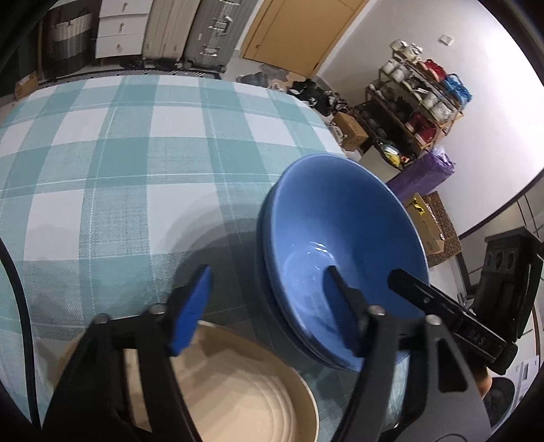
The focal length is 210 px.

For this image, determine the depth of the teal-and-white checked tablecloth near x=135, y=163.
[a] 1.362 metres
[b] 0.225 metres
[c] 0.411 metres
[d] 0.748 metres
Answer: [b] 0.225 metres
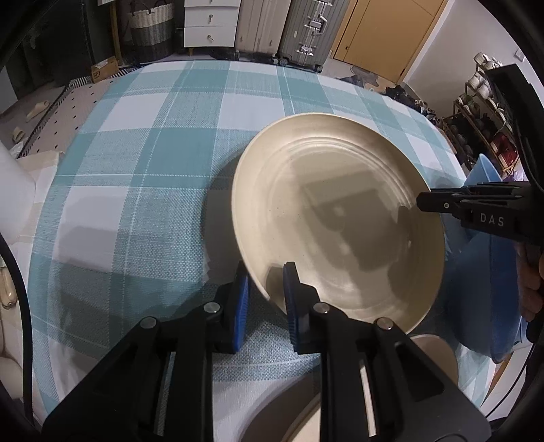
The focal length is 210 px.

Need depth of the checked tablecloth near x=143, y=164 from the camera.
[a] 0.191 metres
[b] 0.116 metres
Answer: [a] 0.191 metres
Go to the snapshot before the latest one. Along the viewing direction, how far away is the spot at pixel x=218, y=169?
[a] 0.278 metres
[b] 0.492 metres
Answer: [a] 0.278 metres
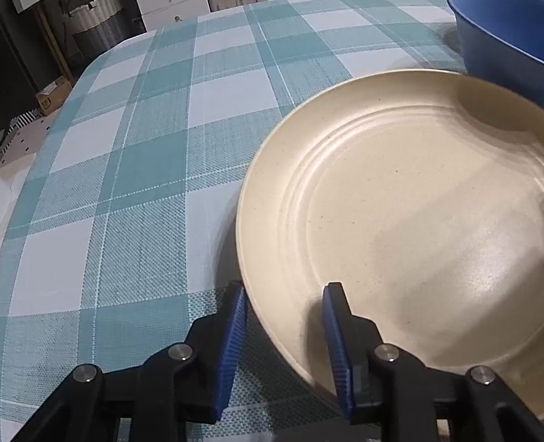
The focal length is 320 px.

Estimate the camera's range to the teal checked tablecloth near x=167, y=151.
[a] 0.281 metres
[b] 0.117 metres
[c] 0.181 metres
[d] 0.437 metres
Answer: [a] 0.281 metres
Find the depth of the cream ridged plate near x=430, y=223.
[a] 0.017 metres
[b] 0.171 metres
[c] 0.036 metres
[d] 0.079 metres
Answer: [b] 0.171 metres
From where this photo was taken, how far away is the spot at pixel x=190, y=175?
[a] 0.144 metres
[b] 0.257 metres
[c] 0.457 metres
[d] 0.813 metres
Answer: [b] 0.257 metres
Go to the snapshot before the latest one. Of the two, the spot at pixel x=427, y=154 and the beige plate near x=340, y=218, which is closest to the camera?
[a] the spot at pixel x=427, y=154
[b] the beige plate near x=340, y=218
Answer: [b] the beige plate near x=340, y=218
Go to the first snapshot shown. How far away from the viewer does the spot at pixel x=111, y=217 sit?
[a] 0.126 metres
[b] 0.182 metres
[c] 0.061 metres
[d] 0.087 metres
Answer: [b] 0.182 metres
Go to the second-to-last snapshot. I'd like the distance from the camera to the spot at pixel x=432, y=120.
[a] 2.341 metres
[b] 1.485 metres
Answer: [b] 1.485 metres
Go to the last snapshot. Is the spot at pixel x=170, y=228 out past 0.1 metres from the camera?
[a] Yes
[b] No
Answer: [a] Yes
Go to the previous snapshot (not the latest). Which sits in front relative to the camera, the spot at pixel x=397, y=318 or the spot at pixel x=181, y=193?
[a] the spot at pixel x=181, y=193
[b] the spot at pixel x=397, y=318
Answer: [b] the spot at pixel x=397, y=318
